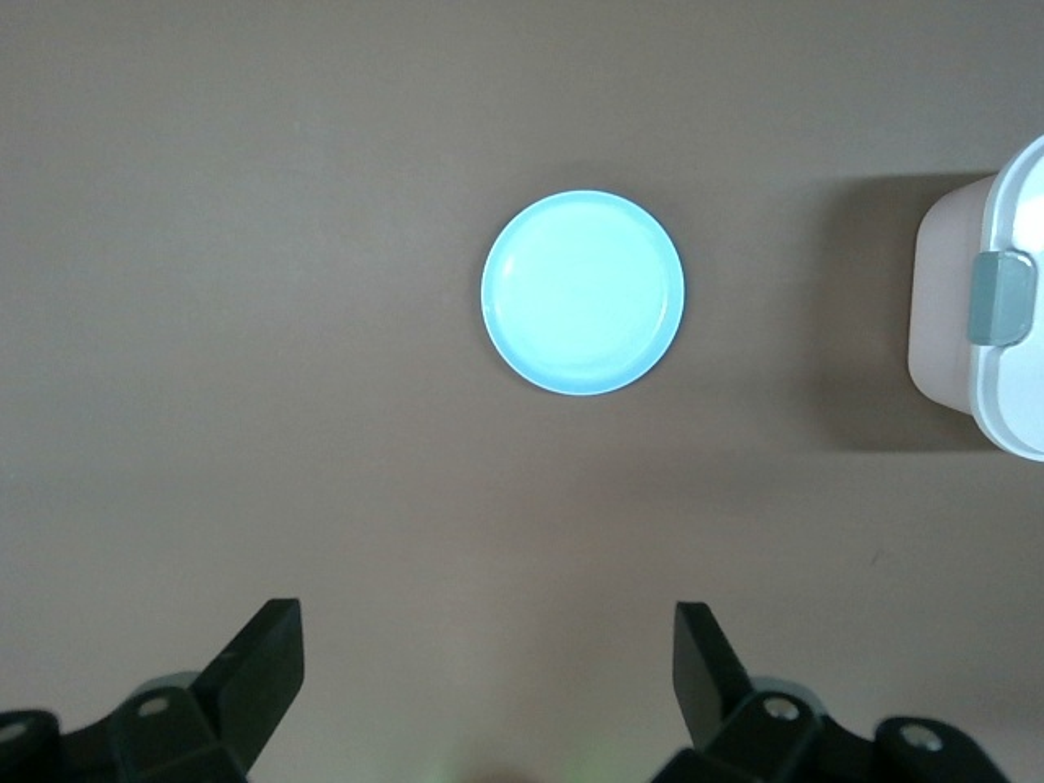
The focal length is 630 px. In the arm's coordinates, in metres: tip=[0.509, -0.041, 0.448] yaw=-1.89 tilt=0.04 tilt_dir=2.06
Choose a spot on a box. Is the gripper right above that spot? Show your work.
Box: at (999, 376)
Going straight down, the gripper lands at: (531, 406)
Offset right in the picture ≈ 0.336 m
Offset up in the picture ≈ 0.039 m
Picture right, in the arm's axes = (cos(yaw), sin(yaw)) = (cos(-1.89), sin(-1.89)) = (-0.314, -0.949)
Picture up, in the arm's axes = (-sin(yaw), cos(yaw)) = (0.949, -0.314)
Move = offset right * picture right + offset up * picture up = 0.336 * (-0.314, -0.949) + 0.039 * (0.949, -0.314) = (-0.068, -0.331) m
Goal = tip + move = (0.509, -0.041) + (-0.068, -0.331) = (0.441, -0.372) m
Length of the move = sqrt((-0.068)^2 + (-0.331)^2) = 0.338 m
Lined up (within 0.02 m)? 0.338 >= 0.02, so no
